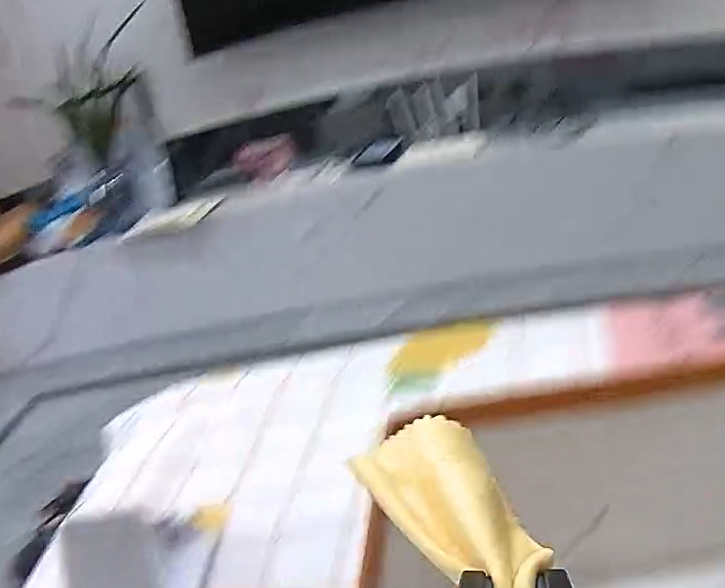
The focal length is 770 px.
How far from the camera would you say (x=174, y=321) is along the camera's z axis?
2.020 m

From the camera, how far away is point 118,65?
2.046 meters

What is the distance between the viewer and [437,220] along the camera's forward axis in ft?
5.792

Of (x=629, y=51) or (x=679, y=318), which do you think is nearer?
(x=679, y=318)

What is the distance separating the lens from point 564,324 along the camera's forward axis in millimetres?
578

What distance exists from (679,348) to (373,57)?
1.560 metres

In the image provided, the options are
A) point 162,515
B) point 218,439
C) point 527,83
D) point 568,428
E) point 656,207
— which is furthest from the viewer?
point 527,83

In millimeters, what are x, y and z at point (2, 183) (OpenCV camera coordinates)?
(-1179, -385, 2278)

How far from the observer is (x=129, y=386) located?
1.825 m

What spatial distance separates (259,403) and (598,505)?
337 millimetres

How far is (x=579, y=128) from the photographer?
1707 mm

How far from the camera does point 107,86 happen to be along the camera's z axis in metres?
2.046

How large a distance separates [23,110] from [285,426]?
201.2 centimetres

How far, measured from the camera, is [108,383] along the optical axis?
6.194ft

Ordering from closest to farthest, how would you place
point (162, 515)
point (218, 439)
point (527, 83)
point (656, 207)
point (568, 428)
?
point (568, 428) < point (162, 515) < point (218, 439) < point (656, 207) < point (527, 83)

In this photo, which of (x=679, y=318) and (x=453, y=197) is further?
(x=453, y=197)

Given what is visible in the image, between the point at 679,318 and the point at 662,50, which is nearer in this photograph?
the point at 679,318

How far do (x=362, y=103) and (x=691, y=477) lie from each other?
1.750m

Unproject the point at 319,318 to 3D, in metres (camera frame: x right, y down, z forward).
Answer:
(-0.105, 0.057, 1.856)

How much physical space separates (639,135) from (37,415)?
160.9 cm

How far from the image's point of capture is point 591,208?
1.672m

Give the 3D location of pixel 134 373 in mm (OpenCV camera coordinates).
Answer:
(-584, 184, 1883)

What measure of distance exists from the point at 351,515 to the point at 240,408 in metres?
0.194
